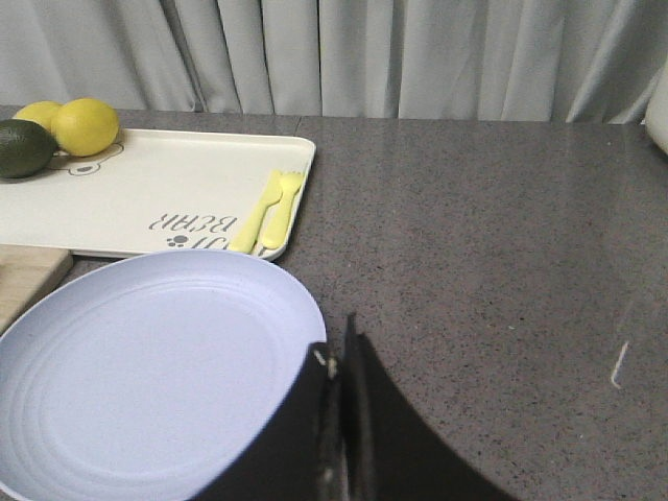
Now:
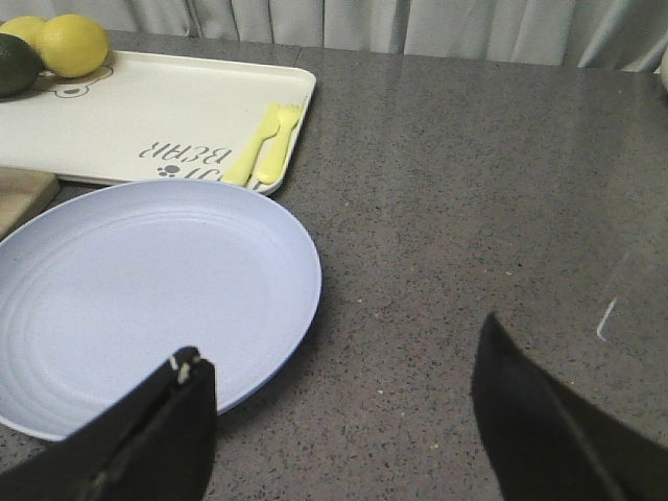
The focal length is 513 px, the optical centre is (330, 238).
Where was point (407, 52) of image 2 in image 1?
[401, 116]
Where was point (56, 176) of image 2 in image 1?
[70, 252]
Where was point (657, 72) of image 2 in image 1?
[643, 123]
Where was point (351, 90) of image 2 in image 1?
[349, 154]
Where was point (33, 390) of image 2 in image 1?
[48, 466]
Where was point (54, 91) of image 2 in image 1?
[68, 169]
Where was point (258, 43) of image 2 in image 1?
[260, 115]
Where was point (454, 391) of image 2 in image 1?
[464, 450]
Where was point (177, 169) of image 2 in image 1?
[186, 239]
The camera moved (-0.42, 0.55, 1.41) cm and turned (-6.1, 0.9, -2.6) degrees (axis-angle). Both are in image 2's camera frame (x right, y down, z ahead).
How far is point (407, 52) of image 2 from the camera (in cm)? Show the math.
Same point in image 1: (401, 116)
Lens distortion: small
Corrected for the turn = (401, 116) rotated by (6.1, -0.9, 2.6) degrees = (402, 60)
Parallax in y = 60 - 52 = 8 px, too small to triangulate
Depth ≈ 71.9 cm
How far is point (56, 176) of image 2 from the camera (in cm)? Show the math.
Same point in image 1: (70, 252)
Lens distortion: small
Corrected for the turn = (70, 252) rotated by (6.1, -0.9, 2.6) degrees = (60, 185)
Parallax in y = 185 - 176 = 9 px, too small to triangulate
Depth ≈ 45.2 cm
